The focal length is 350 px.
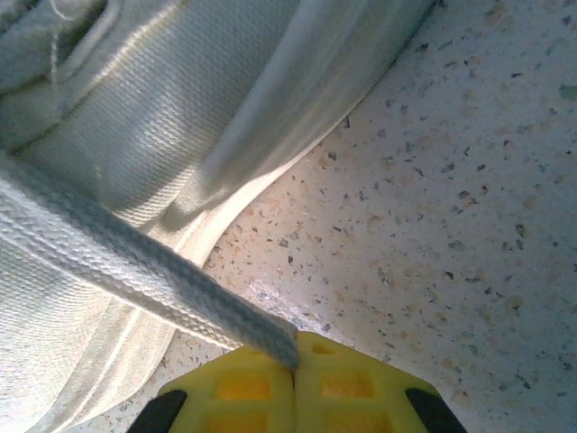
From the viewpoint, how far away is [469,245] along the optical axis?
0.302 ft

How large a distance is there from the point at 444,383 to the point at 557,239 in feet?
0.158

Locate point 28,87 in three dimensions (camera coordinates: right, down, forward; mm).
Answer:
(-50, -26, 67)

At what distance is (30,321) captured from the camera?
0.081 meters

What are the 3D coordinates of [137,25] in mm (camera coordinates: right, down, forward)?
(-29, -37, 67)

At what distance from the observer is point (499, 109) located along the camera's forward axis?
0.283 ft

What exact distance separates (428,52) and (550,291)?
0.067 meters

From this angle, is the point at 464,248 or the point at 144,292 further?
the point at 464,248

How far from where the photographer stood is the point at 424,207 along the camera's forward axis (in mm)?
96

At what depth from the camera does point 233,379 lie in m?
0.072

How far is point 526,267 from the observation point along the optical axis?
0.285 ft

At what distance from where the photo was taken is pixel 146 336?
12.1 centimetres

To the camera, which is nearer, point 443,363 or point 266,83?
point 266,83

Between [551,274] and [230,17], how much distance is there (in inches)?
3.69

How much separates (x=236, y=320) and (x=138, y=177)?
3.7 centimetres

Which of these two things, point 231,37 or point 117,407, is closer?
point 231,37

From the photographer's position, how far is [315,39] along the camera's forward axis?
75 mm
